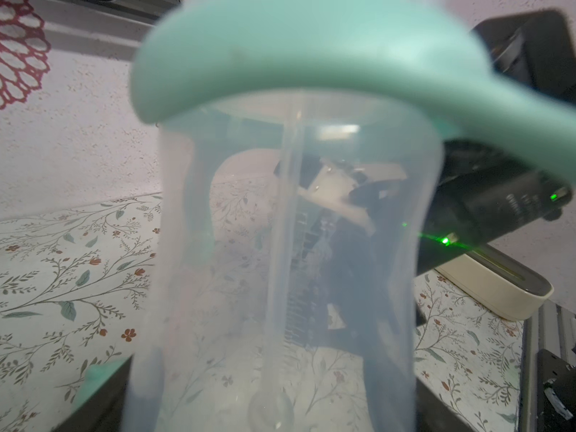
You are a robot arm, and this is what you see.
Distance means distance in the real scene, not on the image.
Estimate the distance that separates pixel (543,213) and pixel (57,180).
roughly 67.0cm
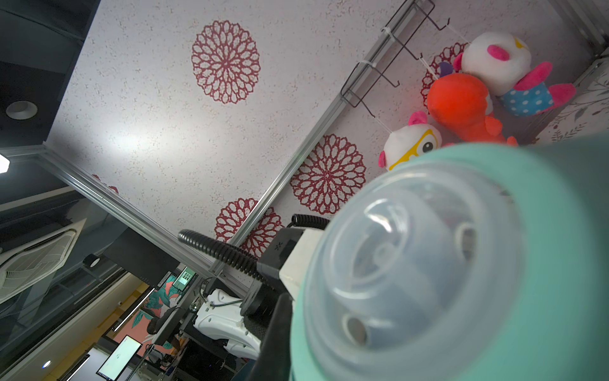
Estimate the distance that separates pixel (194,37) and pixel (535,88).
roughly 72.1cm
